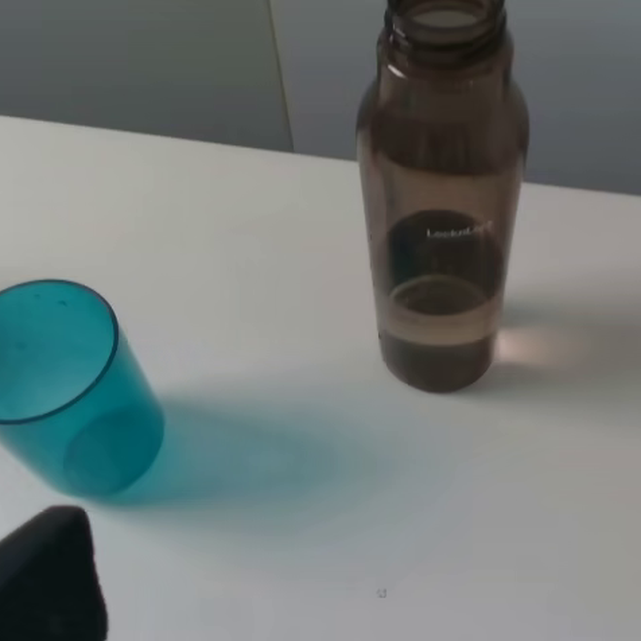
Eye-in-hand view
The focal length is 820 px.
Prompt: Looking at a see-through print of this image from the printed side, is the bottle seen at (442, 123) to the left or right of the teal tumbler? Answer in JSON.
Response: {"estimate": "right"}

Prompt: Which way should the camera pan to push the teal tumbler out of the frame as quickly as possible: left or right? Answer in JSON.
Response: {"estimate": "right"}

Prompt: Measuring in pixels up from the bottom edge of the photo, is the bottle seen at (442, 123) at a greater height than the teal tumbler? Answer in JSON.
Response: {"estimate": "yes"}

